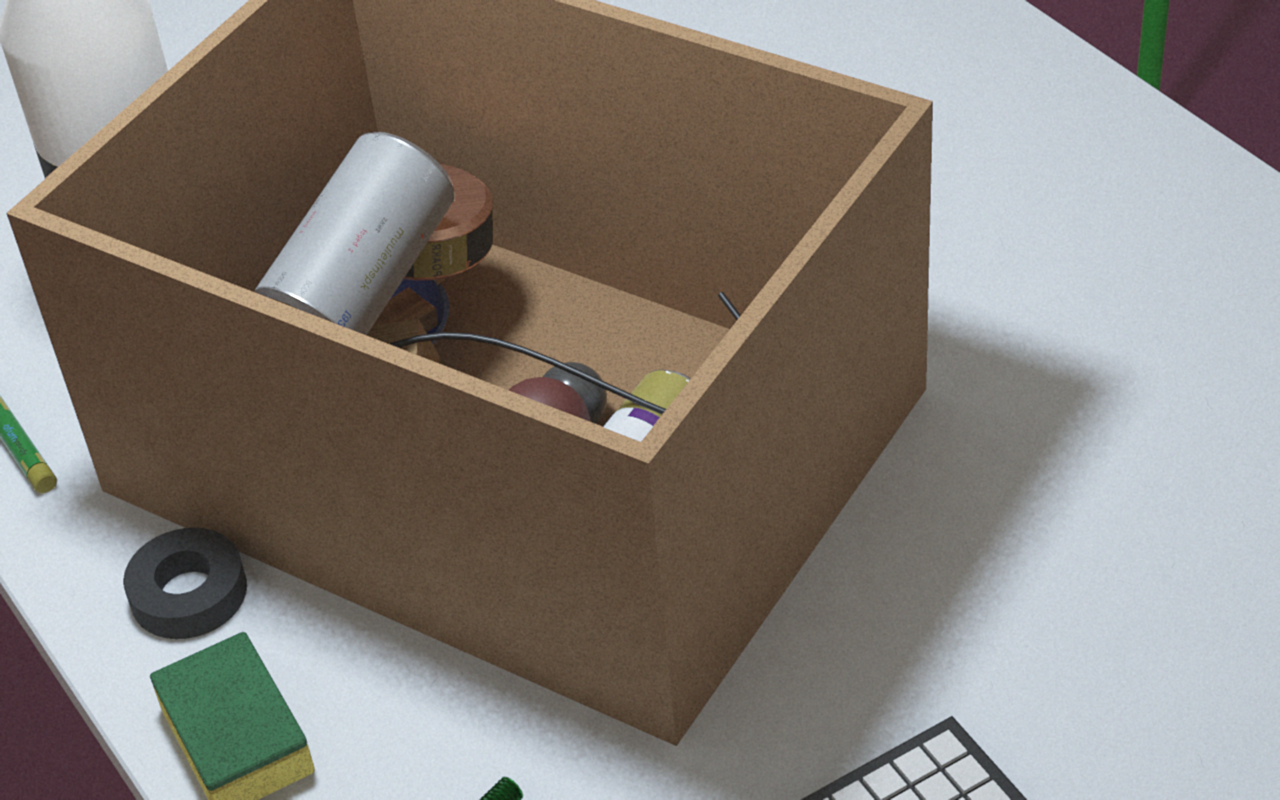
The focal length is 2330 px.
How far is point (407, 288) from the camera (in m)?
1.448
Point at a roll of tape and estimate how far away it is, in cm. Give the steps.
Pixel: (195, 603)
Edge pixels: (128, 602), (242, 564)
Span in pixels = √((242 - 128)² + (602 - 564)²) = 120 px
True span ≈ 6.6 cm
Depth = focal length × true span / span in pixels = 2330 × 6.6 / 120 = 128.2 cm
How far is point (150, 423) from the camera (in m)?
1.311
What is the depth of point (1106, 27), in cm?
295.8
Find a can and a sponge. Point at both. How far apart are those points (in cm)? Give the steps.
Can: at (362, 233), depth ≈ 130.7 cm
Sponge: at (232, 721), depth ≈ 123.0 cm
Difference across the image ≈ 27.0 cm
Depth difference = 130.7 - 123.0 = 7.7 cm
Distance = √(difference across the image² + depth difference²) = √(27.0² + 7.7²) = 28.1 cm
